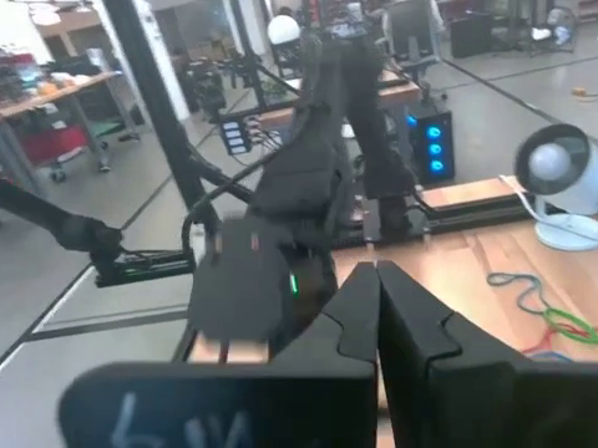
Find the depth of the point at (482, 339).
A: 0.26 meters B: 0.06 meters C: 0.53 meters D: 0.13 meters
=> B
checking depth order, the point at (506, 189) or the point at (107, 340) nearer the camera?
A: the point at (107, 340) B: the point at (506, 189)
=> B
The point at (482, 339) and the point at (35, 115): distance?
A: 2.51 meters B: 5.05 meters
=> B
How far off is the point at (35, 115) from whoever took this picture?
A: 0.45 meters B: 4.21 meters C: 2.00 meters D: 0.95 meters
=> B
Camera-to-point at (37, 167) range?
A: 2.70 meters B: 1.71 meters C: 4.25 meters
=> C
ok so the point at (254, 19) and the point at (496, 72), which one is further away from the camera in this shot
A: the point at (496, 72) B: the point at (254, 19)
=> A
